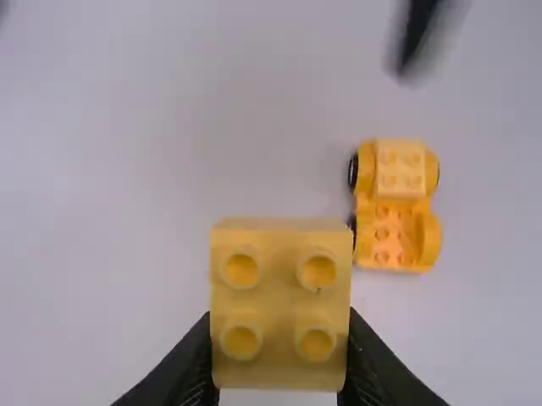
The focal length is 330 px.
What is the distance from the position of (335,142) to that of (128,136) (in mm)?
176

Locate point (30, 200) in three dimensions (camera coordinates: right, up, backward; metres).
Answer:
(-0.206, 0.005, -0.271)

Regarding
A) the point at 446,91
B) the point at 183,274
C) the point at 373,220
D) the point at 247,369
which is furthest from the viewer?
the point at 446,91

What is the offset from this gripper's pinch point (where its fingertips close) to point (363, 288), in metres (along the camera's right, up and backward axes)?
(0.062, -0.026, -0.145)

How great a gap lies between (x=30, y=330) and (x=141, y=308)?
0.085 metres

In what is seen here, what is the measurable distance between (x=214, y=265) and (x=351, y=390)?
0.043 meters

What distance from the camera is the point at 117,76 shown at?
30.0 cm

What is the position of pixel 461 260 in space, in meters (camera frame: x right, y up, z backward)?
(0.136, -0.040, -0.242)

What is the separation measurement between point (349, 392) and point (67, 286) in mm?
248

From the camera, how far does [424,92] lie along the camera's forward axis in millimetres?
281

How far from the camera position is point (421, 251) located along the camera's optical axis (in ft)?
0.719

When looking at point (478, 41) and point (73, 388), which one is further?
point (478, 41)

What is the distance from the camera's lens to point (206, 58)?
300mm

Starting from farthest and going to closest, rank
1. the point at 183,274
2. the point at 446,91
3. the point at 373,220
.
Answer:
the point at 446,91 > the point at 183,274 > the point at 373,220

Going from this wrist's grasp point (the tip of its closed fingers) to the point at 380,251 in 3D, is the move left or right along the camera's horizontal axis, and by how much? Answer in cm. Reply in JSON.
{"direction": "right", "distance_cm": 6.8}

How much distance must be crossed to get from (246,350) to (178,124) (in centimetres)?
24.5

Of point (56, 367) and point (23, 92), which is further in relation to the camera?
point (23, 92)

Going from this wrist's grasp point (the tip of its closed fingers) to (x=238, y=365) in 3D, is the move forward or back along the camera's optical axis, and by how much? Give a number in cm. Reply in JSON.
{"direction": "back", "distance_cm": 1.7}

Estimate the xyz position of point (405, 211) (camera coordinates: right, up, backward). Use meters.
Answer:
(0.089, -0.004, -0.232)

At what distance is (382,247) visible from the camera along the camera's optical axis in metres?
0.226

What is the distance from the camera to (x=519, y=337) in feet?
0.743

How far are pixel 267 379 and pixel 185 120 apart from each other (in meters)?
0.248

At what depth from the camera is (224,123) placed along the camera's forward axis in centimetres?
28.1

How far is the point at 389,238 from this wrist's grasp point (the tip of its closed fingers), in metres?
0.152

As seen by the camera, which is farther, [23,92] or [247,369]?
[23,92]

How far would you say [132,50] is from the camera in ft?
1.007

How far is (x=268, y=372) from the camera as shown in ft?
0.255
